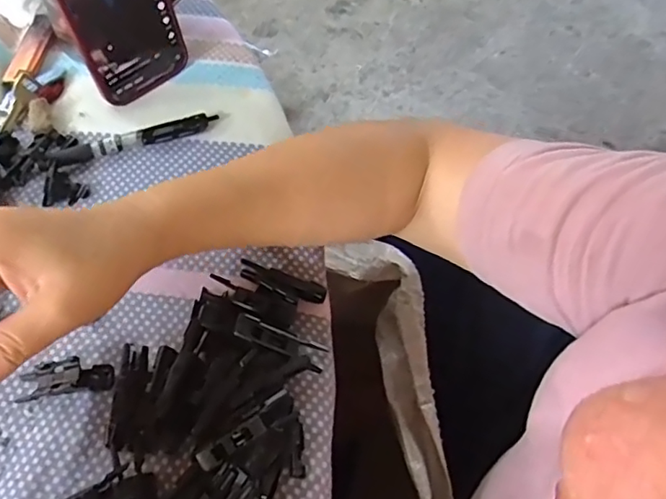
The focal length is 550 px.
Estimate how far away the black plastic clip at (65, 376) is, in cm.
30.6
